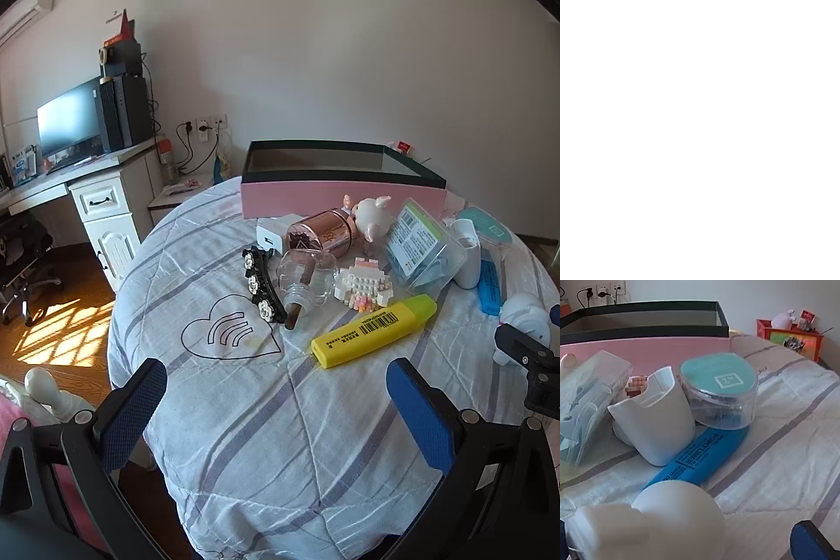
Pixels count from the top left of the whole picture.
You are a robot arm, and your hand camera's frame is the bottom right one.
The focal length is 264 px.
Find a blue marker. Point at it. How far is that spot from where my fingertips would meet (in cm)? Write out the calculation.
Where the fingertips would meet: at (681, 521), depth ~ 12.9 cm
Blue marker: at (701, 455), depth ~ 16.7 cm
Forward = object depth - fingertip depth = 16.7 - 12.9 = 3.8 cm
Right of the fingertips ~ 1.3 cm
Down from the fingertips ~ -3.2 cm
Total distance = sqrt(forward**2 + right**2 + down**2) = sqrt(3.8**2 + 1.3**2 + (-3.2)**2) = 5.1 cm
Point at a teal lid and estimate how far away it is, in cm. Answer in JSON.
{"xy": [718, 391], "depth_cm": 15.9}
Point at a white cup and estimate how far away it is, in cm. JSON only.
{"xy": [654, 425], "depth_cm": 16.0}
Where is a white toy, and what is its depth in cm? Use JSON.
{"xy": [650, 540], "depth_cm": 9.3}
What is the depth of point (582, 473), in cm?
17.4
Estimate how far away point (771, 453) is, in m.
0.18
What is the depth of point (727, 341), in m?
0.26
